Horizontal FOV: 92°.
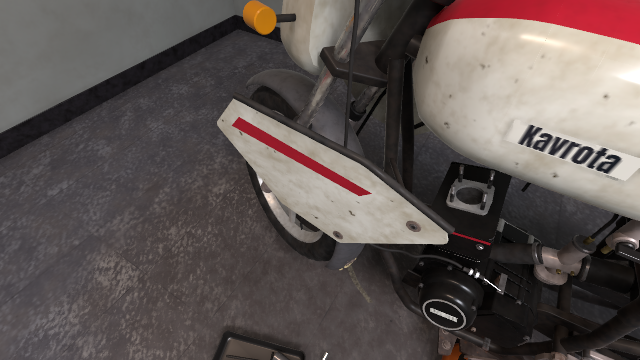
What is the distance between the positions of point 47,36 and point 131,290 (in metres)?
1.212

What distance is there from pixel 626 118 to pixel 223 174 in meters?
1.275

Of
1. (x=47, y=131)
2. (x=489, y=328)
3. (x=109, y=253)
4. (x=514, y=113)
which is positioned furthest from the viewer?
(x=47, y=131)

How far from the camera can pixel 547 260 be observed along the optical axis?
1.963 ft

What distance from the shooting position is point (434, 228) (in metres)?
0.454

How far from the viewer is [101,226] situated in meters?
1.172

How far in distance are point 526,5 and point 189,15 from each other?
2076mm

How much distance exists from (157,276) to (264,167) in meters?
0.717

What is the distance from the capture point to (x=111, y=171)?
1355mm

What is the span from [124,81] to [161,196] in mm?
892

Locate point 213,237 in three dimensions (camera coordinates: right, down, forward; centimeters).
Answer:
(-39.5, 21.3, 114.6)

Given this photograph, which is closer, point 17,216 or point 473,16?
point 473,16

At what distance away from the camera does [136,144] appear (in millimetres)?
1469

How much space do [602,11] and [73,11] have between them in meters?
1.889

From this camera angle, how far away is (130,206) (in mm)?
1234

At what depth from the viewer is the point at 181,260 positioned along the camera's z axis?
42.70 inches

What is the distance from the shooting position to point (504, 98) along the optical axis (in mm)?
338

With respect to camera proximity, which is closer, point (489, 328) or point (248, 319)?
point (489, 328)

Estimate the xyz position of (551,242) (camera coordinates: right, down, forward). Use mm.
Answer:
(858, 232, 1146)

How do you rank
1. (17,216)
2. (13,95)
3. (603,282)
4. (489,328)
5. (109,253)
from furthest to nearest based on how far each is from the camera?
(13,95)
(17,216)
(109,253)
(489,328)
(603,282)

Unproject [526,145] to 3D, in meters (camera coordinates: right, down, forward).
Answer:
(0.233, -0.039, 0.350)

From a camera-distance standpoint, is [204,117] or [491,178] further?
[204,117]

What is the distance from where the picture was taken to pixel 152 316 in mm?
961
